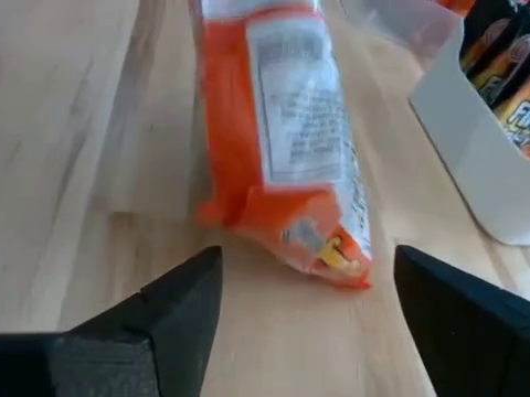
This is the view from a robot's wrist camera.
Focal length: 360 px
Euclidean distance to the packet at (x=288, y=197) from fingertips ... 21 millimetres
